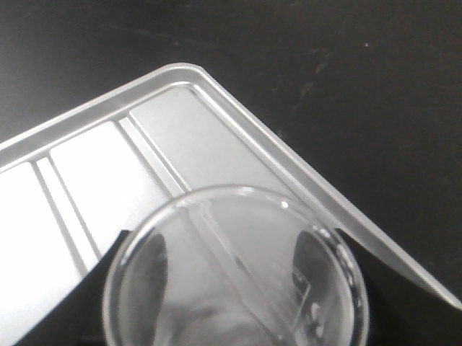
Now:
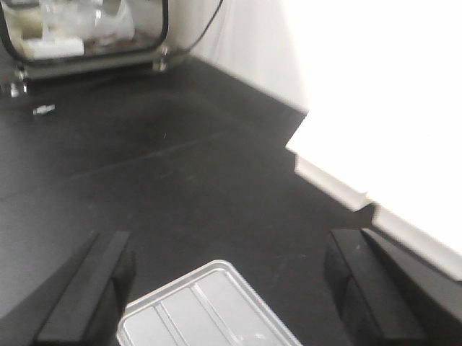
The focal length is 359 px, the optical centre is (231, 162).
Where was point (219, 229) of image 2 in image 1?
[192, 17]
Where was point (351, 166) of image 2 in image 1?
out of view
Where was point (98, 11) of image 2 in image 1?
out of view
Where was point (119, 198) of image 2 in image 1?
out of view
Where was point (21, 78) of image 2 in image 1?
out of view
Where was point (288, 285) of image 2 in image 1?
[336, 101]
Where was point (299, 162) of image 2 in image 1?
out of view
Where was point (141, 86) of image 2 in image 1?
out of view
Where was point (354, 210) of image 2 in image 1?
out of view
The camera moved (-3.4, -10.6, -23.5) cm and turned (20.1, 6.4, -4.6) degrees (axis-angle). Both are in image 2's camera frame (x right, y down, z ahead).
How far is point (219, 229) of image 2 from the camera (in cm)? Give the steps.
Same point in image 1: (192, 17)
Lens distortion: small
With the camera's turn undone = (192, 17) rotated by (-20.1, -6.4, 4.6) degrees = (161, 145)
Disparity in y = 145 - 229 = -84 px
Pixels from centre = 145 - 162 = -17 px
Depth = (focal length * move down - pixels from centre * move ahead) / disparity = (359 * (-10.6) - (-17) * (-23.5)) / (-84) = (-3805.4 - 399.5) / (-84) = -4204.9 / (-84) = 50.1 cm
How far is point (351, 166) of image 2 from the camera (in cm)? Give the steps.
Same point in image 1: out of view, so can't triangulate
Depth: about 52.2 cm
